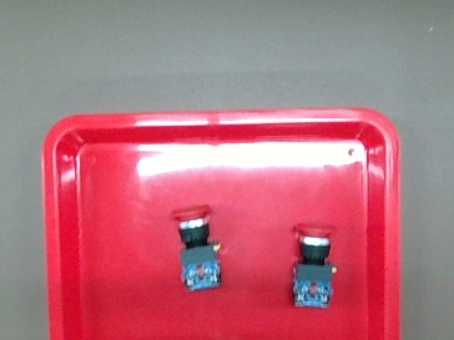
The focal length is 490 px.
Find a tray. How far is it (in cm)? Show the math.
Position in the image: (64, 249)
Opposite edges: (46, 253), (399, 248)
Apparent size = √((399 − 46)² + (253 − 248)²) = 353 px
Actual size ≈ 33.1 cm
Distance = focal length × actual size ÷ apparent size = 490 × 33.1 ÷ 353 = 45.9 cm
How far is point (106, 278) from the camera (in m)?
0.48
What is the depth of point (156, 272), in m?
0.48
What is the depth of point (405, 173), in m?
0.47
